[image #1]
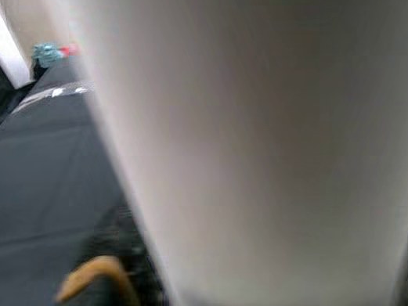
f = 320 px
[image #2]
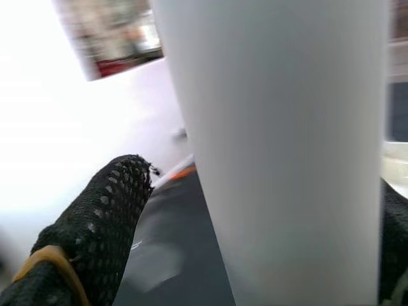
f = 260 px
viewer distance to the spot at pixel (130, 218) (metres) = 0.08
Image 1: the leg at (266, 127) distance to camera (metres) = 0.05
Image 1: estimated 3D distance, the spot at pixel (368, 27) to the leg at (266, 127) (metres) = 0.02
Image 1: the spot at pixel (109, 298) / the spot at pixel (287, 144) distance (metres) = 0.05
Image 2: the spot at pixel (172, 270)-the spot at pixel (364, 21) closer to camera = spot at pixel (364, 21)
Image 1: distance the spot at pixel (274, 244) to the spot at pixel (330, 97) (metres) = 0.03
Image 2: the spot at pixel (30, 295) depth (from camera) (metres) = 0.05
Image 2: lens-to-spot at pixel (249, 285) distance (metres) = 0.07
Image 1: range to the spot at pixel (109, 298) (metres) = 0.07
